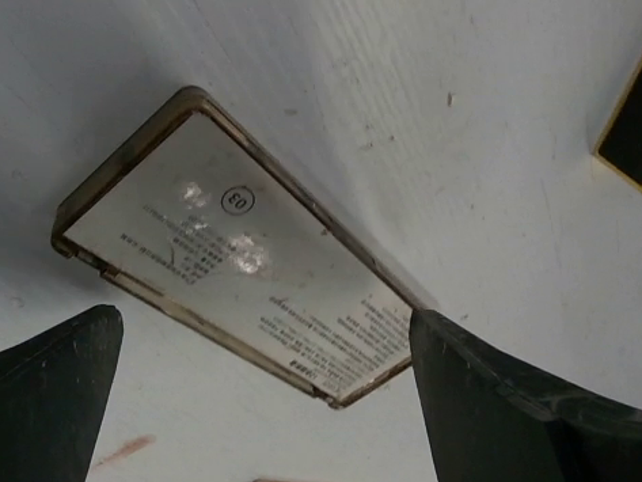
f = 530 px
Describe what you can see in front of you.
A flat rectangular case with a worn, brownish rim lies at an angle between my two dark gripper fingers, showing a pale label with small print and a circled number. It rests on a whitish surface with some specks and a reddish-brown smear. Part of a dark object with a gold-coloured edge shows at the right side of the view.
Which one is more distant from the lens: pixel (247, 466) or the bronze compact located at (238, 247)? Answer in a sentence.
Depth comparison of pixel (247, 466) and the bronze compact located at (238, 247): the farther is pixel (247, 466).
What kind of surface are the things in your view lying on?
They are lying on a whitish, slightly marked surface with faint streaks.
